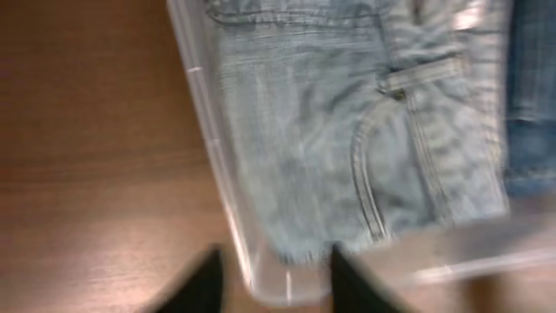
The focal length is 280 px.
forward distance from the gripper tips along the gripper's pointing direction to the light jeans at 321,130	0.124 m
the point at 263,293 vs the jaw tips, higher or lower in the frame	Lower
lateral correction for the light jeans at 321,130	Right
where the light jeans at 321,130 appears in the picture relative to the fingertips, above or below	Above
